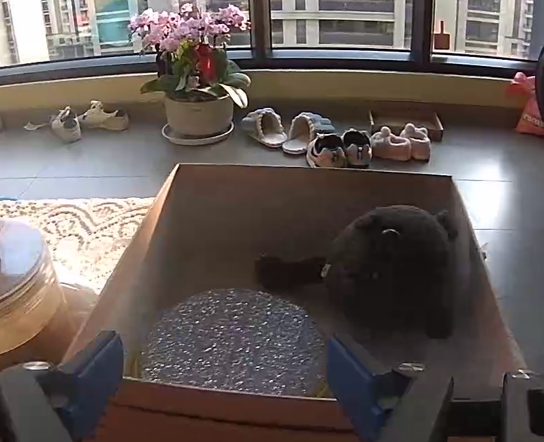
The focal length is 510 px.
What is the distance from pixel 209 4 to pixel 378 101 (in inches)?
31.02

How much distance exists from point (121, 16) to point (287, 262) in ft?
6.658

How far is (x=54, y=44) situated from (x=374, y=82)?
1410 millimetres

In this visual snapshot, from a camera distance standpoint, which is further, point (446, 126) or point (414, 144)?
point (446, 126)

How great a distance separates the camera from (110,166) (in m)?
1.675

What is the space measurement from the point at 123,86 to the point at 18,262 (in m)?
1.935

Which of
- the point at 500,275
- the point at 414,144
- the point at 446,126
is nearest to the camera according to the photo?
the point at 500,275

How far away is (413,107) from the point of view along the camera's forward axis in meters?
1.958

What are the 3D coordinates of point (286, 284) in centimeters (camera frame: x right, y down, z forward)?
(0.9, 3.9, 31.6)

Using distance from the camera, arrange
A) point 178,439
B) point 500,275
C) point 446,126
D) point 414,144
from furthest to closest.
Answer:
point 446,126, point 414,144, point 500,275, point 178,439

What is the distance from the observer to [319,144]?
62.04 inches

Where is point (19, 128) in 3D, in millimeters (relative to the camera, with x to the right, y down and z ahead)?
(-1102, -412, 2046)

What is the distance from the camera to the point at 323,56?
199.2 centimetres

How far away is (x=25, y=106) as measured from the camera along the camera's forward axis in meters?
2.048

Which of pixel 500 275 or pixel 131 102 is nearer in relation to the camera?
pixel 500 275

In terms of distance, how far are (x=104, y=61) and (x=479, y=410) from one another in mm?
2213

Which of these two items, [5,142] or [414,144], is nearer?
[414,144]

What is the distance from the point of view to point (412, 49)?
196.3cm

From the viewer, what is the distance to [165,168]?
166.3cm

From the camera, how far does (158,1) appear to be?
1.989 metres

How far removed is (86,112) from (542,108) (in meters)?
1.731

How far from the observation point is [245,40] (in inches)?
79.38

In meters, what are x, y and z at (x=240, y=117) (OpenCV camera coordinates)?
(-0.115, -0.391, 1.914)
